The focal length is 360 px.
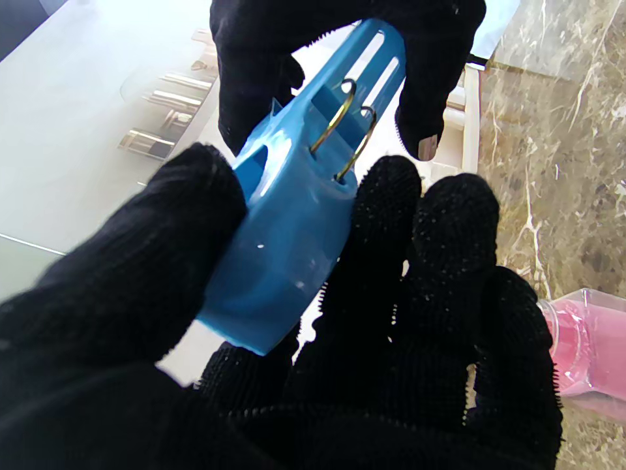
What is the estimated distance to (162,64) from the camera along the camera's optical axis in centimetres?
95.4

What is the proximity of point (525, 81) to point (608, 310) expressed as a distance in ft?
1.828

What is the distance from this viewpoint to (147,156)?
813 millimetres

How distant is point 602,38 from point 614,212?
24.2cm

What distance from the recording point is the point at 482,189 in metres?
0.090

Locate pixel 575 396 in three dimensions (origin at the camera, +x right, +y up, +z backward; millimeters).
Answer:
(133, -82, -184)

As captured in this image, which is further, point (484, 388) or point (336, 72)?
point (336, 72)

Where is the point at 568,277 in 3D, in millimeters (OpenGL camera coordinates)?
(261, -44, -372)

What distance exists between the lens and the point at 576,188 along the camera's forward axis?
403 millimetres

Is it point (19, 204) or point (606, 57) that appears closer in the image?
point (606, 57)

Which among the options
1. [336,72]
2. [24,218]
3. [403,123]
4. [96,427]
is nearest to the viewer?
[96,427]

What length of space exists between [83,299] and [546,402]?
4.39 inches

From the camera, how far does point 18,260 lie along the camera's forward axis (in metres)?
0.664

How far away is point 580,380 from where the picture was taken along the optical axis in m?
0.178

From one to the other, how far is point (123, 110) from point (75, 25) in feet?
1.280

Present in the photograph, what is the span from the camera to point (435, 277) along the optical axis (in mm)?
92

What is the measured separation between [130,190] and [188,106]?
10.79 inches

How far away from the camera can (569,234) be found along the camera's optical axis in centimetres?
39.1

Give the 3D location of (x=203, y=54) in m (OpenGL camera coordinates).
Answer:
(-0.309, 0.505, -0.991)

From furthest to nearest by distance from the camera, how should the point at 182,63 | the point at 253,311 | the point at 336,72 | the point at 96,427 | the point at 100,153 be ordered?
the point at 182,63
the point at 100,153
the point at 336,72
the point at 253,311
the point at 96,427

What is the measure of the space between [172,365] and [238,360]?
0.580 meters

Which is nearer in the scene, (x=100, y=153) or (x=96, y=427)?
(x=96, y=427)

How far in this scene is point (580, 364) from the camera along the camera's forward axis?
181 millimetres
